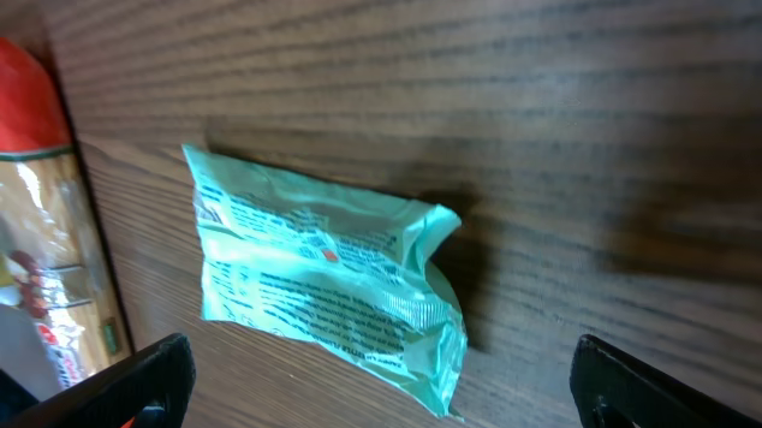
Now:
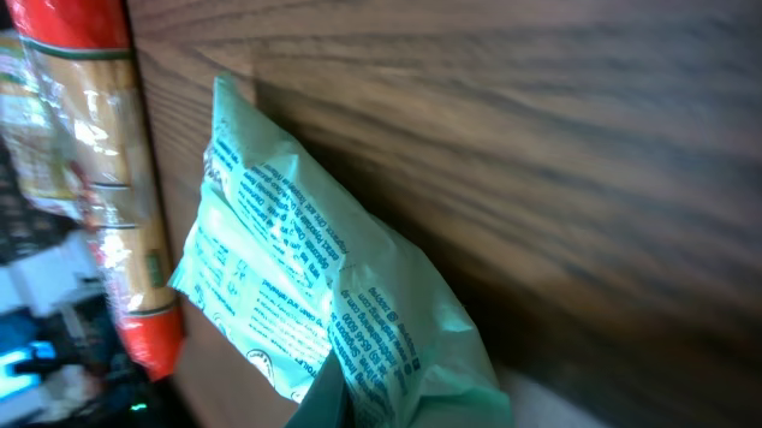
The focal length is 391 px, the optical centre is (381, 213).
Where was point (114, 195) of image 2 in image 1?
[66, 276]
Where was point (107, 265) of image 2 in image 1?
[61, 343]
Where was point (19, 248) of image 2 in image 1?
out of view
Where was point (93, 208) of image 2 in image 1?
[43, 292]
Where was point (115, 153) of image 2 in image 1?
[66, 237]
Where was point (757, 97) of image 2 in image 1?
[519, 198]
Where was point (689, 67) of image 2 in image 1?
[493, 184]
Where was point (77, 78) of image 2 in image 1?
[21, 177]
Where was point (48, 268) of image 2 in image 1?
out of view
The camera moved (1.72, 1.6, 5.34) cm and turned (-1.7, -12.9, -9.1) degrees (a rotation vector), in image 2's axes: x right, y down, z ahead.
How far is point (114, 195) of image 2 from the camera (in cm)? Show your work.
In image 1: (66, 276)
Lens distortion: small
With the camera's turn undone = (66, 276) rotated by (1.7, 12.9, 9.1) degrees = (187, 219)
Shift in x = 187 - 114 = 73 px
Pixels from centre = 187 - 381 = -194 px
Depth = (focal length * move right - pixels from centre * move ahead) / shift = (391 * 1.72 - (-194) * 5.34) / 73 = (672.52 - (-1035.96)) / 73 = 1708.48 / 73 = 23.4 cm
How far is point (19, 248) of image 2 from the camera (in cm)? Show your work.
In image 1: out of view, so can't triangulate
Depth ~ 45.8 cm
